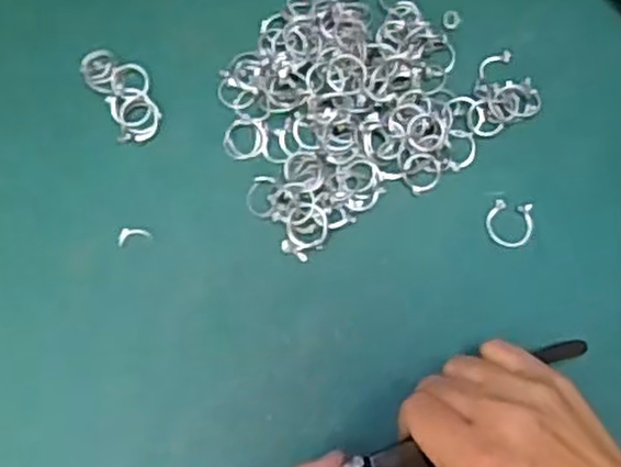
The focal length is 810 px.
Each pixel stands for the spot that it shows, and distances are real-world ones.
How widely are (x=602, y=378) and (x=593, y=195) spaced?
0.301 ft

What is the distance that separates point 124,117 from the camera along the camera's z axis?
17.70 inches

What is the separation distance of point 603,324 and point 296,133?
7.32 inches

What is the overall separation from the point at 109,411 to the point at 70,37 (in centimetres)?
20.7

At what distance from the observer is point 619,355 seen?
1.246ft

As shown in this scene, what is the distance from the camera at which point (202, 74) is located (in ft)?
1.49

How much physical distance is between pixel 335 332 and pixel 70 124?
0.18m

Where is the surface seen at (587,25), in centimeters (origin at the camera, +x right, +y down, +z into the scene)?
(15.5, -11.6, 43.6)

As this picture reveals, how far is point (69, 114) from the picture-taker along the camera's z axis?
1.508 ft

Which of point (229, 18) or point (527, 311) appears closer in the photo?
point (527, 311)

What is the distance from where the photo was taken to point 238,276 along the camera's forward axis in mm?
422

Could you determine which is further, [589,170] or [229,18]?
[229,18]

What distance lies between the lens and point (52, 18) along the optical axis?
478 mm

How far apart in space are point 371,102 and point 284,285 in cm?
10.6

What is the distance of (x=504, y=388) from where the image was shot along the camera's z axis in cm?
32.5

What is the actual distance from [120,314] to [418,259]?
15.2 cm

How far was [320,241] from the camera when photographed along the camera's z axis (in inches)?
16.34

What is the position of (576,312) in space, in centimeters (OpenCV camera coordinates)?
(13.1, 3.9, 39.0)

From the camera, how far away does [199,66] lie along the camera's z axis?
17.98 inches

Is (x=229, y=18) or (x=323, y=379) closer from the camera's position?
(x=323, y=379)

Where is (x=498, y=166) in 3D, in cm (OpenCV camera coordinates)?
(9.9, -3.5, 41.8)
